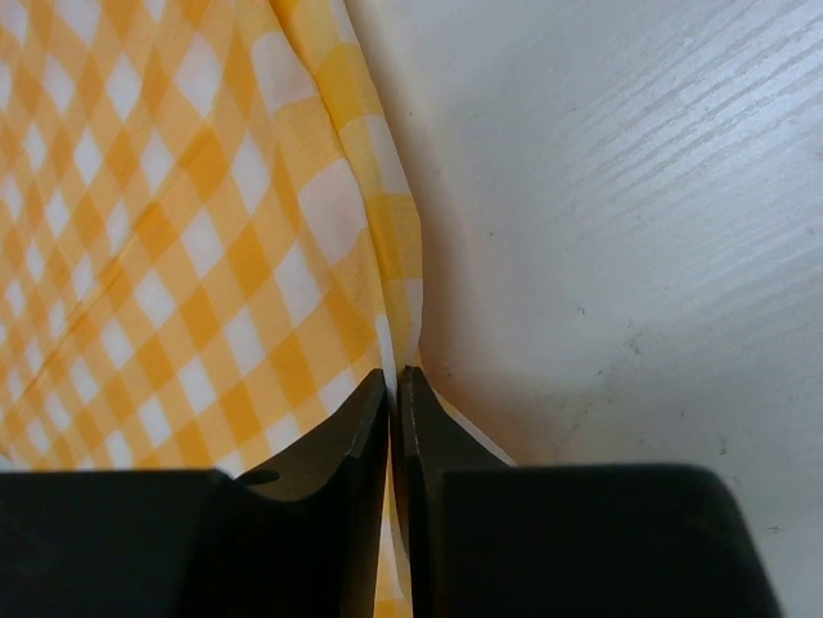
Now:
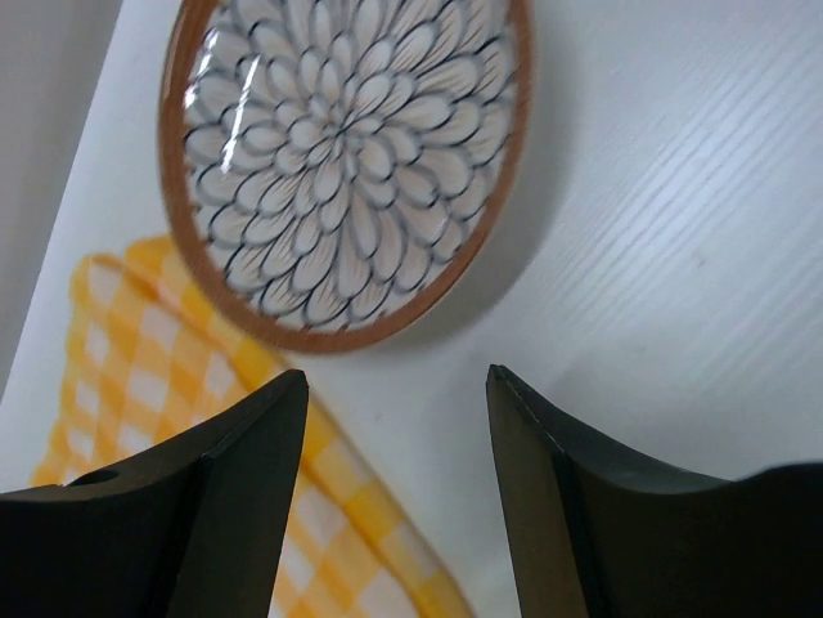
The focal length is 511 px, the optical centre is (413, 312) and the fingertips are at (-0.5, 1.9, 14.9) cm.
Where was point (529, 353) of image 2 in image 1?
out of view
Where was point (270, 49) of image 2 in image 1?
out of view
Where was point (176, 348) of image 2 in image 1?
out of view
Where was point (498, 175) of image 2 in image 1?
out of view
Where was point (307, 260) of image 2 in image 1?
out of view
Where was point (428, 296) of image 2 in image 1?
out of view
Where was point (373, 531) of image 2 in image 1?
[341, 113]
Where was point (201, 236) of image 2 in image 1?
out of view
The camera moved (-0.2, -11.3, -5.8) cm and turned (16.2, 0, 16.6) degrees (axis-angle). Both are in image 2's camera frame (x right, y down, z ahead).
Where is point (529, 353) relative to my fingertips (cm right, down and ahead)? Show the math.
Match in image 1: out of view, so can't triangulate
Depth ~ 20.5 cm
Right of the camera = (x - centre x) * depth / focal length = (529 - 413) * 20.5 / 511 = 4.7 cm
Down from the camera = (y - centre y) * depth / focal length = (353 - 312) * 20.5 / 511 = 1.6 cm
From the fingertips = (right, down, depth) - fingertips = (4.7, 1.6, 20.5) - (-0.5, 1.9, 14.9) = (5.2, -0.3, 5.6) cm
Between the fingers? no
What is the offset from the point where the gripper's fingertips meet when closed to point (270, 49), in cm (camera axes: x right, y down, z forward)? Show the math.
Match in image 1: out of view, so can't triangulate
Depth ~ 25.9 cm
Right of the camera ~ -7.4 cm
Down from the camera ~ -13.5 cm
From the fingertips = (right, down, depth) - fingertips = (-7.4, -13.5, 25.9) - (-0.5, 1.9, 14.9) = (-6.9, -15.4, 11.0) cm
Between the fingers? no
